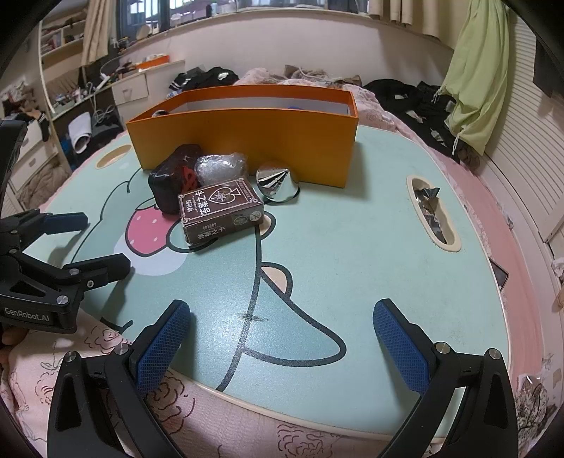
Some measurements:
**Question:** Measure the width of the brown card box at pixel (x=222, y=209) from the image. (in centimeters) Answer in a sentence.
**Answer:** The real-world width of the brown card box at pixel (x=222, y=209) is close to 5.7 cm.

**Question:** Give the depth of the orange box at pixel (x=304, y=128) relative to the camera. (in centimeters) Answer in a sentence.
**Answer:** The distance between the lens and the orange box at pixel (x=304, y=128) is 15.3 cm.

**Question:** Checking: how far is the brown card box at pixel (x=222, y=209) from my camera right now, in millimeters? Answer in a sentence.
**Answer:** From the viewpoint of this photo, the brown card box at pixel (x=222, y=209) is 144 mm away.

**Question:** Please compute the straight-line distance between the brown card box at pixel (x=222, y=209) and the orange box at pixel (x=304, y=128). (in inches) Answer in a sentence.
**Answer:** Taking depth into account, the brown card box at pixel (x=222, y=209) and the orange box at pixel (x=304, y=128) are 3.6 in apart.

